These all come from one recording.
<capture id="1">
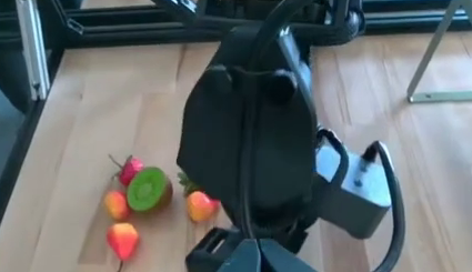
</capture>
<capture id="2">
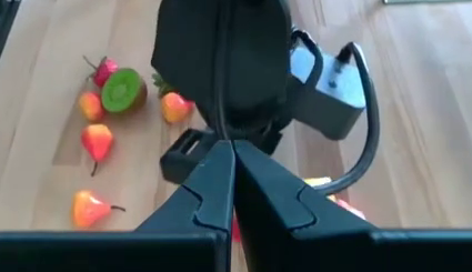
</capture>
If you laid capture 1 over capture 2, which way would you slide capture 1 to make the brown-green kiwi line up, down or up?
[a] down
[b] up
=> b
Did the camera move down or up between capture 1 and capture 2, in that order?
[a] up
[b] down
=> b
